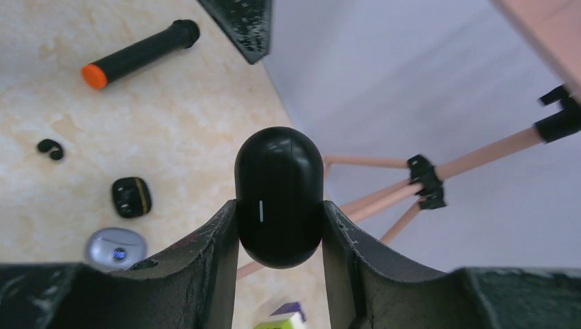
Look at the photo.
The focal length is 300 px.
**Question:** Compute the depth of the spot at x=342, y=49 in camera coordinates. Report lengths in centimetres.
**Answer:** 65.7

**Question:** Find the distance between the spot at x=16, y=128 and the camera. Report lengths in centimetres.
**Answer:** 32.9

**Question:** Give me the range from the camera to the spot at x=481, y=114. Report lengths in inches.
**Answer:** 20.8

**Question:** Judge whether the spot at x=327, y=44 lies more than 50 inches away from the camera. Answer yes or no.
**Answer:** no

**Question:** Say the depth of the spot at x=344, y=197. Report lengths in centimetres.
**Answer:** 72.0

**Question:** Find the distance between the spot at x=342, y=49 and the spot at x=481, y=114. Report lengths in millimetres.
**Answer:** 309

